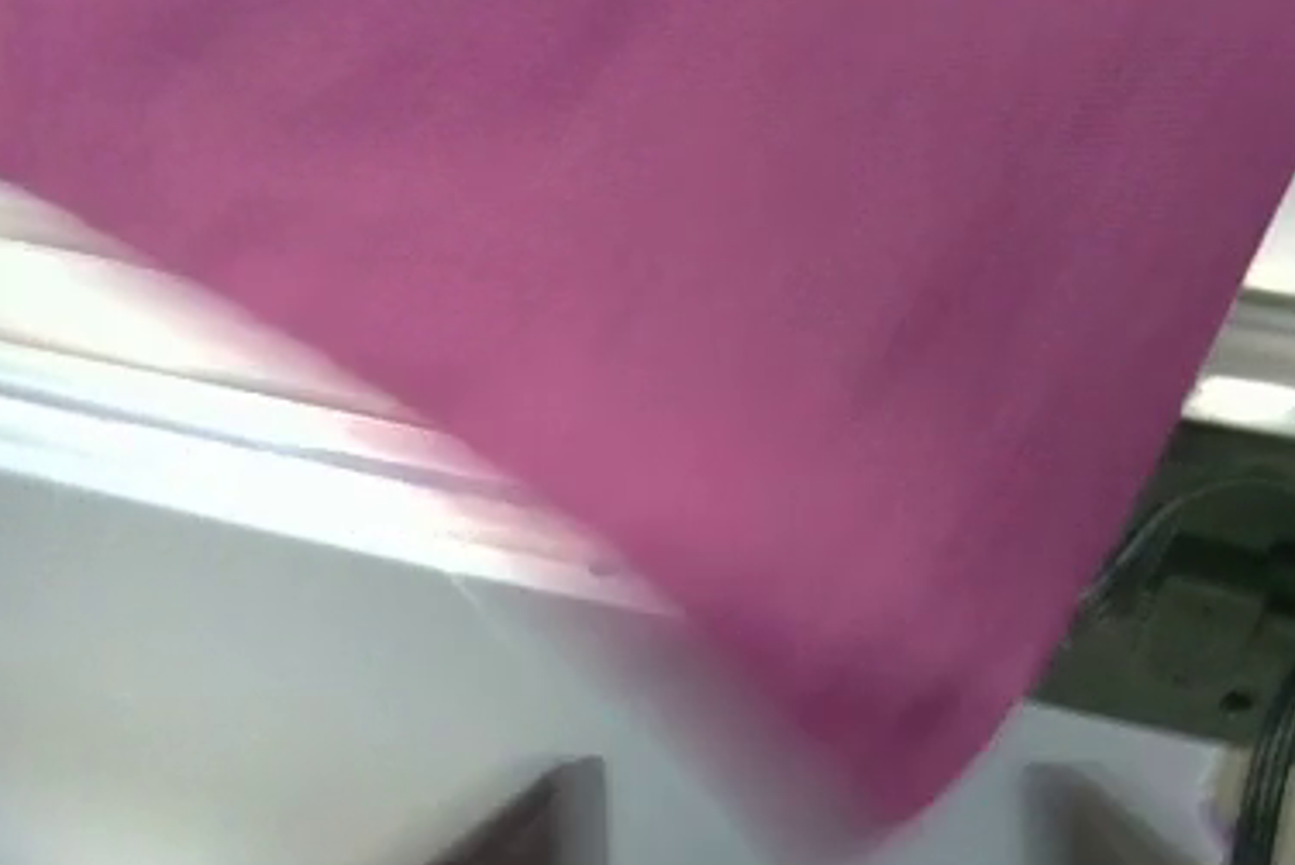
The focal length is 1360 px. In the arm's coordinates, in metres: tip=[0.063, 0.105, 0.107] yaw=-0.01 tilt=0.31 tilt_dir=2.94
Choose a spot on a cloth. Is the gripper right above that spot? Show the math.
Cloth: at (783, 146)
Going straight down, the gripper lands at: (1003, 275)
Offset right in the picture ≈ -0.036 m
Offset up in the picture ≈ 0.016 m
Picture right, in the arm's axes = (cos(yaw), sin(yaw)) = (cos(-0.01), sin(-0.01)) = (1.000, -0.010)
Picture up, in the arm's axes = (-sin(yaw), cos(yaw)) = (0.010, 1.000)
Move = offset right × picture right + offset up × picture up = -0.036 × (1.000, -0.010) + 0.016 × (0.010, 1.000) = (-0.036, 0.016) m
New position = tip + move = (0.063, 0.105) + (-0.036, 0.016) = (0.027, 0.121) m
Length of the move = √((-0.036)² + 0.016²) = 0.039 m
Lined up (within 0.02 m)? 0.039 ≥ 0.02, so no
